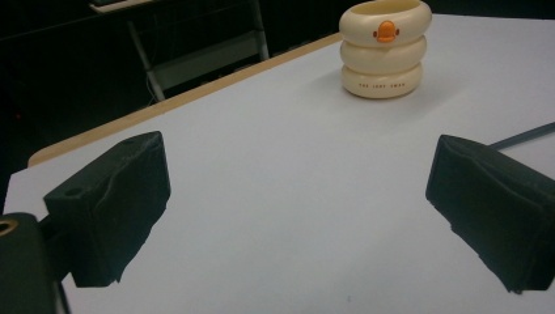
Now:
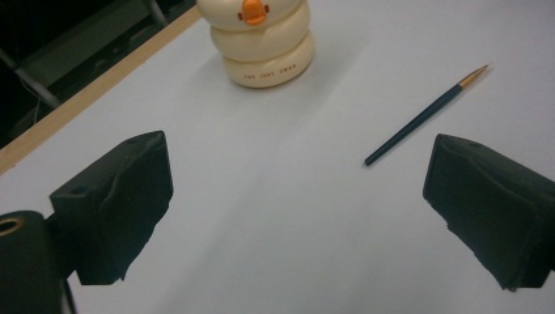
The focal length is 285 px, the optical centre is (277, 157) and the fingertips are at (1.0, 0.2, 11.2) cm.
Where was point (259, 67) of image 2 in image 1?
[373, 80]
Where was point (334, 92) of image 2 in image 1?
[434, 111]
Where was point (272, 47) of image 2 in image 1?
[390, 65]
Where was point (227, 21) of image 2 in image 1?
[361, 37]
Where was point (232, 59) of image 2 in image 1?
[351, 70]
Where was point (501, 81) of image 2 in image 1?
out of view
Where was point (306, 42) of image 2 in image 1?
[417, 70]
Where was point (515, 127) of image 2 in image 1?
out of view
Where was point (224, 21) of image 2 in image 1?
[359, 37]
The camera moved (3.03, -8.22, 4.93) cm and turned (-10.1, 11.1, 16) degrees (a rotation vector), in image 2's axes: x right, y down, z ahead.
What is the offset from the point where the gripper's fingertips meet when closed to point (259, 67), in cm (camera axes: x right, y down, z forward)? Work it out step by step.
Match in image 1: (373, 80)
Lens distortion: small
With the camera's turn undone = (373, 80) rotated by (10.1, -11.1, -16) degrees = (287, 10)
Disparity in y = 10 − 67 = -57 px
Pixels from centre = 10 − 157 = -147 px
Depth = (focal length × move down − pixels from centre × move ahead) / disparity = (285 × (-8.22) − (-147) × 4.93) / (-57) = (-2342.7 − (-724.71)) / (-57) = -1617.99 / (-57) = 28.4 cm
Right of the camera = (x − centre x) × depth / focal length = (259 − 277) × 28.4 / 285 = -1.8 cm
Down from the camera = (y − centre y) × depth / focal length = (67 − 157) × 28.4 / 285 = -9.0 cm
Offset = (right, down, depth) − fingertips = (-1.8, -9.0, 28.4) − (1.0, 0.2, 11.2) = (-2.8, -9.2, 17.2) cm
If I closed now, would that point be between the fingertips? no
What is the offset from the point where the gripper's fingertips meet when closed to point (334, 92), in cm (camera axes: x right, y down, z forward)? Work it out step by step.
Match in image 1: (434, 111)
Lens distortion: small
With the camera's turn undone = (434, 111) rotated by (10.1, -11.1, -16) degrees = (351, 30)
Disparity in y = 30 − 92 = -62 px
Pixels from centre = 30 − 157 = -127 px
Depth = (focal length × move down − pixels from centre × move ahead) / disparity = (285 × (-8.22) − (-127) × 4.93) / (-62) = (-2342.7 − (-626.11)) / (-62) = -1716.59 / (-62) = 27.7 cm
Right of the camera = (x − centre x) × depth / focal length = (334 − 277) × 27.7 / 285 = 5.5 cm
Down from the camera = (y − centre y) × depth / focal length = (92 − 157) × 27.7 / 285 = -6.3 cm
Offset = (right, down, depth) − fingertips = (5.5, -6.3, 27.7) − (1.0, 0.2, 11.2) = (4.5, -6.5, 16.5) cm
If I closed now, would that point be between the fingertips? no
